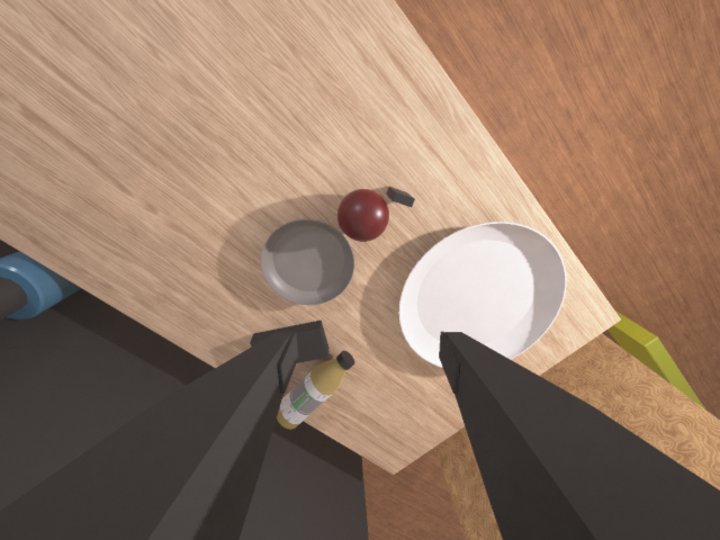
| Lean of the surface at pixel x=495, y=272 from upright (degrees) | 90 deg |
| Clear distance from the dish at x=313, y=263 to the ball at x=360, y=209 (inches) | 0.3in |
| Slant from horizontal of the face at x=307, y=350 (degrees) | 0 deg |
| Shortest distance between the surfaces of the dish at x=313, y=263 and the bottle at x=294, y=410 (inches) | 3.9in |
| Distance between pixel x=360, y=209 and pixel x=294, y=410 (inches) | 14.3in |
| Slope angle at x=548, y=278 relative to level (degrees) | 25 deg |
